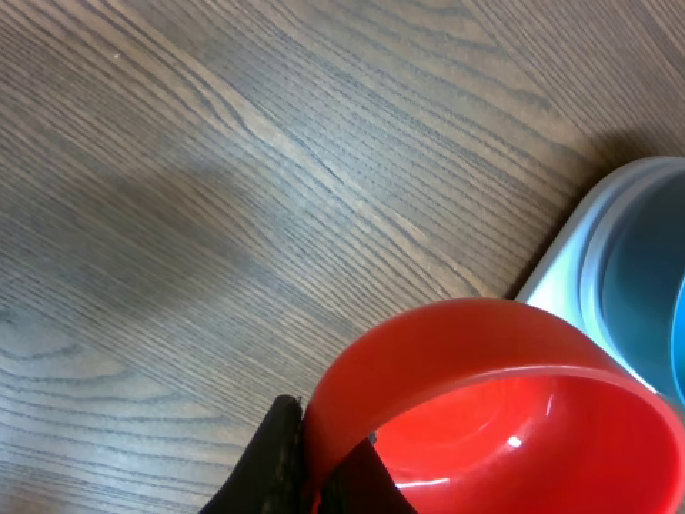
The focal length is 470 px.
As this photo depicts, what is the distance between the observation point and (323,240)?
277mm

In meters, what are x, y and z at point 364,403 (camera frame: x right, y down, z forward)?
(0.003, 0.023, 0.074)

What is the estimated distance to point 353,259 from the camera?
0.936 feet

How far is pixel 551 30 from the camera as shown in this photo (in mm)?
296

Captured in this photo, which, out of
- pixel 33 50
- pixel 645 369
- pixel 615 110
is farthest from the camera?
pixel 615 110

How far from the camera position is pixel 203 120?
9.51 inches

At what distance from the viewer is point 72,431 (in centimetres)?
25.4

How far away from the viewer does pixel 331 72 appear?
0.845 feet

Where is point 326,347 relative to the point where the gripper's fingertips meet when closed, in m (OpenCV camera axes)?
(-0.005, 0.023, 0.197)

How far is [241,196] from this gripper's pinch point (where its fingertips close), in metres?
0.182

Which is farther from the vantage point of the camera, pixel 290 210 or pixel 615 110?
pixel 615 110

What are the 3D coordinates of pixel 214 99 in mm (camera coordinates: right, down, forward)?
(-68, -83, 241)

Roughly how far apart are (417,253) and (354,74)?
0.114 metres

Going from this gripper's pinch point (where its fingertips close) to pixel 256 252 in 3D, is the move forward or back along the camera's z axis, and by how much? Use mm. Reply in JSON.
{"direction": "forward", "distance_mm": 170}

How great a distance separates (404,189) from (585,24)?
0.527 feet

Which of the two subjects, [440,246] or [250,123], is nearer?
[250,123]

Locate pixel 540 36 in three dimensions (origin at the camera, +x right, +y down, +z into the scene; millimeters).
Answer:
(123, -138, 294)

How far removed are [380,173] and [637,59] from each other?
0.200 meters

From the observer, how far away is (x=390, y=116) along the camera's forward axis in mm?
274

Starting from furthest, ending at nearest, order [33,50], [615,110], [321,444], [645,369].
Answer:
[615,110] → [645,369] → [33,50] → [321,444]

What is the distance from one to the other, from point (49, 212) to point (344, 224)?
0.159 metres

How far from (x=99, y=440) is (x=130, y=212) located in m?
0.135

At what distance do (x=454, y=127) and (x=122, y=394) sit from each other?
0.253m

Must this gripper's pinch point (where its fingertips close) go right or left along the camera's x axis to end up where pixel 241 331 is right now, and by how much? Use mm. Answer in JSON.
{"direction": "left", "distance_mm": 54}

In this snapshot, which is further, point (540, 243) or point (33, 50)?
point (540, 243)

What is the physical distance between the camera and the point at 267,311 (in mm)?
275

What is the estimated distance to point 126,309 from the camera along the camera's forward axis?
0.249 metres
